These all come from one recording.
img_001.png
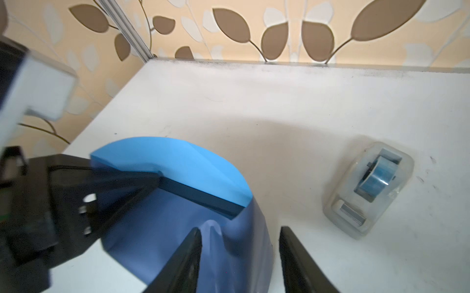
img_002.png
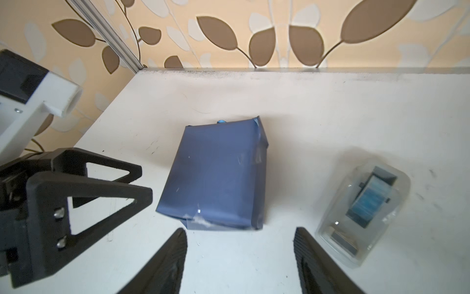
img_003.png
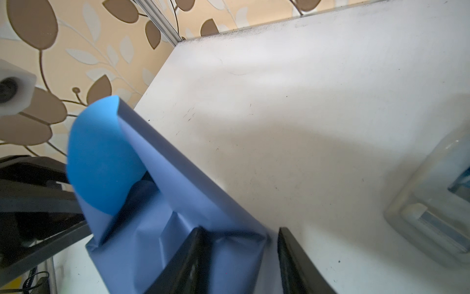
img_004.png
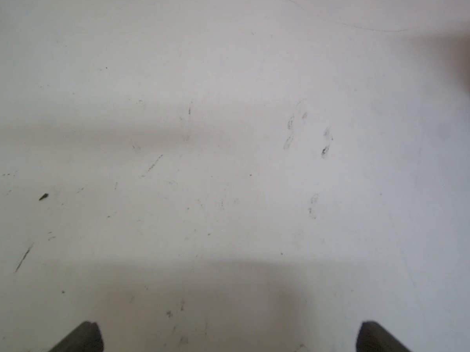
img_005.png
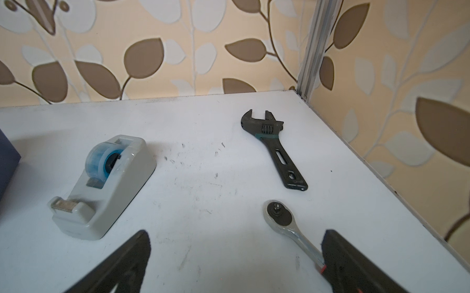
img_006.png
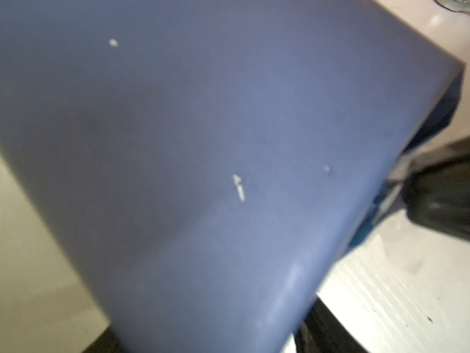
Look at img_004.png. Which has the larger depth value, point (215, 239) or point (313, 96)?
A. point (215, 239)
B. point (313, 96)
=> B.
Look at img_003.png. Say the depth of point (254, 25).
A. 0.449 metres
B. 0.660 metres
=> A.
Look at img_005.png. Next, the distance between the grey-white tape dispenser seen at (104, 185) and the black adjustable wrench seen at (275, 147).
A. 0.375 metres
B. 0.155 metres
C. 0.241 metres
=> C.
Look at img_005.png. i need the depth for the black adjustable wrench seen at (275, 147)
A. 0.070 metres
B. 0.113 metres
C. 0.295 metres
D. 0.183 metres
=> C.
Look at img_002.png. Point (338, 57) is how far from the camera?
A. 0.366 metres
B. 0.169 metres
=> A.
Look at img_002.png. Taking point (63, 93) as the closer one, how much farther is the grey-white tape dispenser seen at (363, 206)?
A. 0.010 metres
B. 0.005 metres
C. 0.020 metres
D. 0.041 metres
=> D.
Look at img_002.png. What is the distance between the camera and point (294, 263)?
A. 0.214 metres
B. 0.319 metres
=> A.
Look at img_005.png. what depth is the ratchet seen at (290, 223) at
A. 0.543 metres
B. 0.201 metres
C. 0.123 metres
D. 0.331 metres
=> B.
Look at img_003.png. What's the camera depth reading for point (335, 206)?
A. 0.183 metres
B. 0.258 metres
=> A.
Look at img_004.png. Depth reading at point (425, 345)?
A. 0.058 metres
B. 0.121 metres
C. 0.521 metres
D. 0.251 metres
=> B.
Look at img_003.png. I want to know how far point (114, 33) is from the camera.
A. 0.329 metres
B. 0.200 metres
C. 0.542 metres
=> C.
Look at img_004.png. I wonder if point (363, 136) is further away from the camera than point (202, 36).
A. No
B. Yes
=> A.
